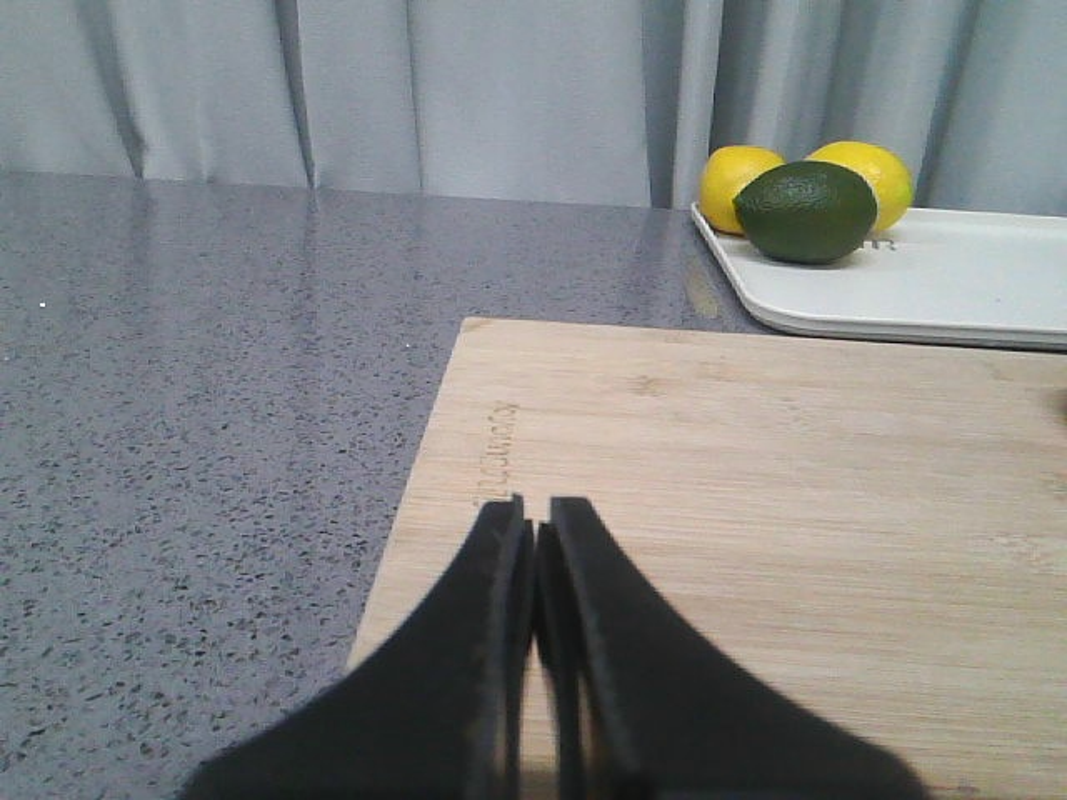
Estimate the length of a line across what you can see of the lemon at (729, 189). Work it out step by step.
Real size: about 5.9 cm
Edges: (709, 222), (754, 148)
Size in the image = sqrt((754 - 709)^2 + (222 - 148)^2) = 87 px
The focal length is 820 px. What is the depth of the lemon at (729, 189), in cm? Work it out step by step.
Distance from the camera = focal length * real size / size in the image = 820 * 5.9 / 87 = 55.6 cm
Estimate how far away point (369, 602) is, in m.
0.201
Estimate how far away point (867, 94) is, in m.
0.668
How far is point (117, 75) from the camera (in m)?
0.625
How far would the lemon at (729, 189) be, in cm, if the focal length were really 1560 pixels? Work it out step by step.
Distance from the camera = focal length * real size / size in the image = 1560 * 5.9 / 87 = 105.8 cm
